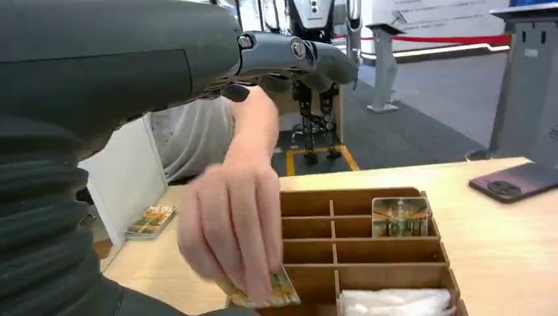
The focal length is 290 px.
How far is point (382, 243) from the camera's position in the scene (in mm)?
276

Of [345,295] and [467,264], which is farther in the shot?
[467,264]

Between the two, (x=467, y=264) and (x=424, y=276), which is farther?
(x=467, y=264)

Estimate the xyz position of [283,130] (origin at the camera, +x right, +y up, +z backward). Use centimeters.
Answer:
(7.0, 31.1, -295.6)

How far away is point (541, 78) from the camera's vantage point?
1.162m

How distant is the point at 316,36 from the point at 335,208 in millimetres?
1836

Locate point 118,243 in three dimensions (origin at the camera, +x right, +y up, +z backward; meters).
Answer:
(-0.264, -0.139, -0.475)

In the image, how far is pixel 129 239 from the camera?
0.485 m

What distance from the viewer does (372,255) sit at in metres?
0.282

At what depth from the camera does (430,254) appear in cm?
27.4

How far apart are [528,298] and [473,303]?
0.194 feet

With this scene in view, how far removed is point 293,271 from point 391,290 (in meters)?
0.091

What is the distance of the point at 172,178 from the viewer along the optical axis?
28.83 inches

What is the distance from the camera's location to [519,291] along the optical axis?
325 millimetres

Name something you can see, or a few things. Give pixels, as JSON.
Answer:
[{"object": "gold-patterned card", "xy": [281, 288]}]

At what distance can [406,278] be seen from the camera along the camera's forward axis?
0.261 metres

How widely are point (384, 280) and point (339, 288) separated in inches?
1.64
